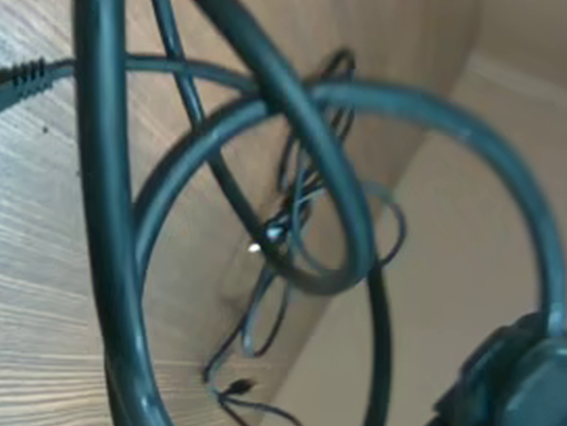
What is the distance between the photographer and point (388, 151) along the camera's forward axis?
0.829 m

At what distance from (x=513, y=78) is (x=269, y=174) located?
1.970 feet

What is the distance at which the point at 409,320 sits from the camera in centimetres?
94.6

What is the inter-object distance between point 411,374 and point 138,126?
27.74 inches

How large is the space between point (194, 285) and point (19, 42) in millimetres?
279

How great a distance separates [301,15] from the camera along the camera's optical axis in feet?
1.393

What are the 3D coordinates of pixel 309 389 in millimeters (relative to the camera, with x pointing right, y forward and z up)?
(34, 964, -248)

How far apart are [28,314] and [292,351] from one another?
2.094 ft

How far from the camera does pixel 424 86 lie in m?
0.824

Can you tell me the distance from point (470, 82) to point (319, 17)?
60.4cm

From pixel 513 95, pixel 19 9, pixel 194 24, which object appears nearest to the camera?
pixel 19 9

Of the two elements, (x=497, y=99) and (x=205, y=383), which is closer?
(x=205, y=383)

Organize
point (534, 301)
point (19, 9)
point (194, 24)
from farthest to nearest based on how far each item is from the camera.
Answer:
point (534, 301) > point (194, 24) > point (19, 9)

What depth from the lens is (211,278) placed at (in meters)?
0.503

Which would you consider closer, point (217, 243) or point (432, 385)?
point (217, 243)

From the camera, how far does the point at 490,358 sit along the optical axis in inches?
6.29

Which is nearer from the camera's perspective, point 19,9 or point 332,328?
point 19,9

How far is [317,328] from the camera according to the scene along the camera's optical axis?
97.8 cm

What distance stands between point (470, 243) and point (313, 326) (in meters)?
0.233

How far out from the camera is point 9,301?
28.3 centimetres

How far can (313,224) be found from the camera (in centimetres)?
67.7

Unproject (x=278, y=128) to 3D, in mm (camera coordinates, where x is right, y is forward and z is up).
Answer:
(-5, 478, 58)

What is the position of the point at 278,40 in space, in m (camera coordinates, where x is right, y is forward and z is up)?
(-0.005, 0.410, 0.101)
